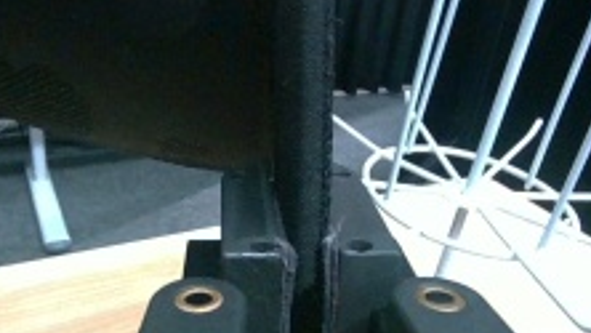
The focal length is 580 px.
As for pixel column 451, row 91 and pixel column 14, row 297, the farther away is pixel column 451, row 91.
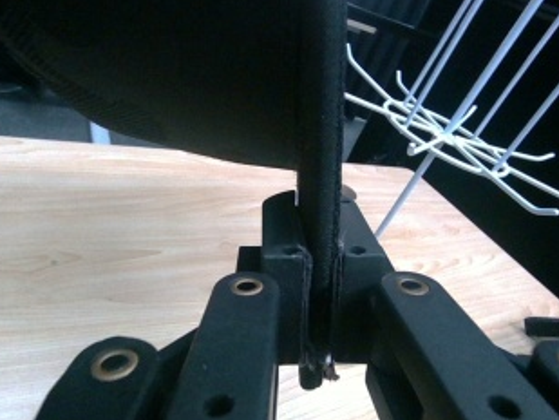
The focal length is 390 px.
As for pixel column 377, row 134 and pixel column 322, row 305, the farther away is pixel column 377, row 134.
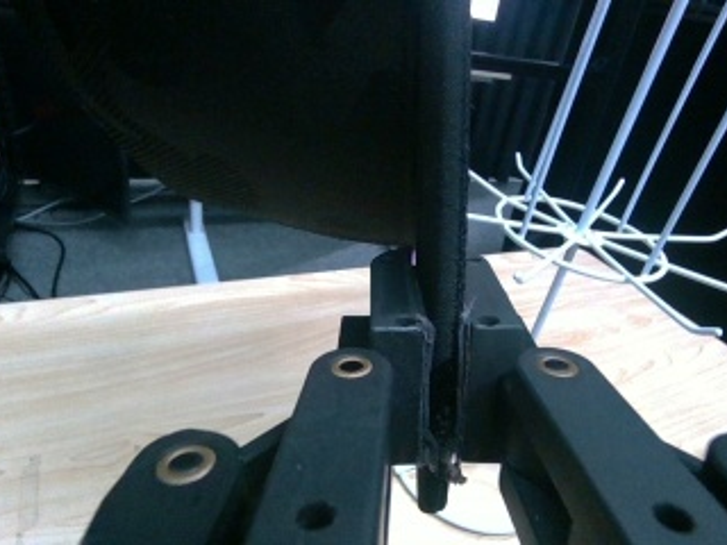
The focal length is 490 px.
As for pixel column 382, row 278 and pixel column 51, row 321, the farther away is pixel column 51, row 321.
